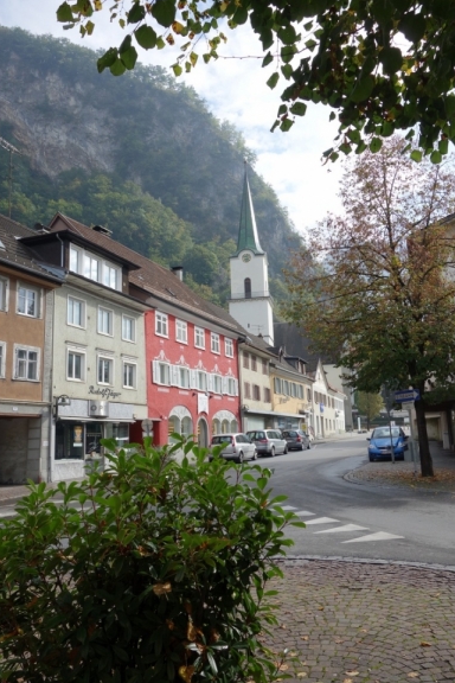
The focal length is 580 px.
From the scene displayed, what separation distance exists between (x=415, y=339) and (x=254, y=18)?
13.1 metres

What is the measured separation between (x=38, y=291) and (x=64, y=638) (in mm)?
22562

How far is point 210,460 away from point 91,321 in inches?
969

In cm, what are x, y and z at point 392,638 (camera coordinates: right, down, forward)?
(132, 237, 459)

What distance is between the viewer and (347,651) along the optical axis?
14.3ft

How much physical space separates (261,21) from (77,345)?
22593 millimetres

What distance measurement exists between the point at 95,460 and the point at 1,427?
2216cm

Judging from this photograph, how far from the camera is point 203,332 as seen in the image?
128ft

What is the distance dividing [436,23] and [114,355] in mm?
25621

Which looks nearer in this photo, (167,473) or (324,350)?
(167,473)

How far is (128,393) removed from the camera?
29.4 m

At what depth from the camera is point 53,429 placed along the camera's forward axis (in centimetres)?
2325

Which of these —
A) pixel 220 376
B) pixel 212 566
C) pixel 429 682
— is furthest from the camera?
pixel 220 376

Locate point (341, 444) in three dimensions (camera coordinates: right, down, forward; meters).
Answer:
(10.15, 9.10, 51.12)

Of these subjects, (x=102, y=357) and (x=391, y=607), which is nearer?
(x=391, y=607)

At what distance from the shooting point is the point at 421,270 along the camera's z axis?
16.8 meters

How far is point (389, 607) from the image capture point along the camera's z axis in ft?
18.0

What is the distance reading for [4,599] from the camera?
8.32 ft

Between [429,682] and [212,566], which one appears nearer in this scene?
[212,566]

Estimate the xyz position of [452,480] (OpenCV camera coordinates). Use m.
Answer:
(6.73, 4.17, 17.25)

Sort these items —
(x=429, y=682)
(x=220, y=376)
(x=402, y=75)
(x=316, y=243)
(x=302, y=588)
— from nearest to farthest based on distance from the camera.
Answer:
(x=429, y=682), (x=402, y=75), (x=302, y=588), (x=316, y=243), (x=220, y=376)

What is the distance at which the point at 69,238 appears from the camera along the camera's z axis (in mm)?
25412

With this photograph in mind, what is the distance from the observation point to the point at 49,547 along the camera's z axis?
8.71 feet
